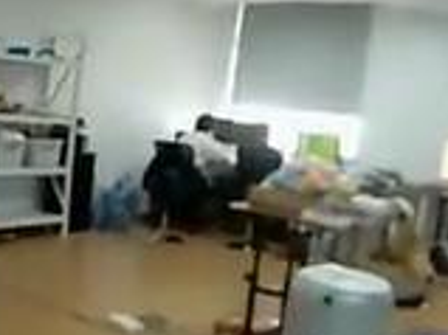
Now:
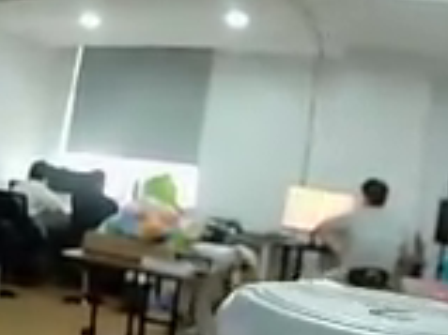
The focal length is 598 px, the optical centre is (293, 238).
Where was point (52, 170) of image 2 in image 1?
[217, 122]
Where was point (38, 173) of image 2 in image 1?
[203, 125]
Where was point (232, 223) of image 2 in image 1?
[392, 175]
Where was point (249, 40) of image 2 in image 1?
out of view
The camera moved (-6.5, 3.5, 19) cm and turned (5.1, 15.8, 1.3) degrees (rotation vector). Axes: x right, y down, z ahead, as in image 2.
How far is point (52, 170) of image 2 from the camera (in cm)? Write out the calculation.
Match in image 1: (217, 122)
Lens distortion: too large to triangulate
Depth by eye ≈ 547.7 cm
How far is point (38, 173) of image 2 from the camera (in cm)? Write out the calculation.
Match in image 1: (203, 125)
Lens distortion: too large to triangulate
Depth by eye ≈ 552.4 cm
